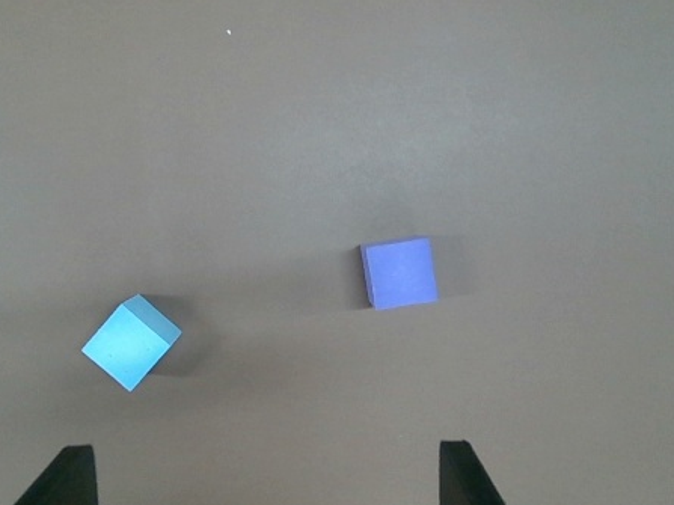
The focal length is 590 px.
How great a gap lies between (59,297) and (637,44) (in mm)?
647

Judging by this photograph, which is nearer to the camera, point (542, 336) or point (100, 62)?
point (100, 62)

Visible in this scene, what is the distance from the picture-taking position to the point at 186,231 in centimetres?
59.1

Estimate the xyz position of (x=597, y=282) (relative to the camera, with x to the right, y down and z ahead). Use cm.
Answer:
(27.1, 3.1, 62.1)

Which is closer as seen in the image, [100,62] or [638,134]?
[100,62]

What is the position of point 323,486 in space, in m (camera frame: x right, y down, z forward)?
(-0.015, 0.247, 0.621)

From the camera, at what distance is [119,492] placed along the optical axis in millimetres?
609

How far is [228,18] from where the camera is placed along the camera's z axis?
22.72 inches

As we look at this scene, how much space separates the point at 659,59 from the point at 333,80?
13.17 inches

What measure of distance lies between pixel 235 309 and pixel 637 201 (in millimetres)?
430

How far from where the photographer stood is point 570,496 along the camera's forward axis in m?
0.638

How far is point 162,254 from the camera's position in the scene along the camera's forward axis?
591 mm

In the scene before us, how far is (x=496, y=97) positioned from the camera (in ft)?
1.967

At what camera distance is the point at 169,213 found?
1.931 feet

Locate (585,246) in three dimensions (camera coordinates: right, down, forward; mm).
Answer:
(257, -6, 617)

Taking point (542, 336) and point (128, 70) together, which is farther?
point (542, 336)

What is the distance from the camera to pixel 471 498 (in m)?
0.121

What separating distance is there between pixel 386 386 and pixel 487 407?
0.359ft

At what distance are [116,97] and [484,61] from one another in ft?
1.231

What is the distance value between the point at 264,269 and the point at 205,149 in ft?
0.444

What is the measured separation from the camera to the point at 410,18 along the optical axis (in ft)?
1.930
